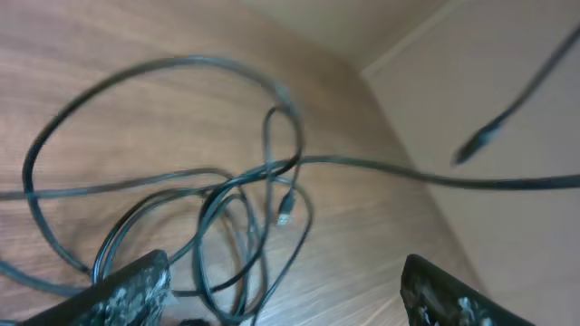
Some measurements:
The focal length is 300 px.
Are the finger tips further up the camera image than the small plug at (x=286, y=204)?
no
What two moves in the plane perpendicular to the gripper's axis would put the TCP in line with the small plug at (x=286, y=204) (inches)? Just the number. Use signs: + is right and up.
(-0.1, -4.2)
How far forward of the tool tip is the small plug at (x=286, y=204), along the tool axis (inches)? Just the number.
7.7
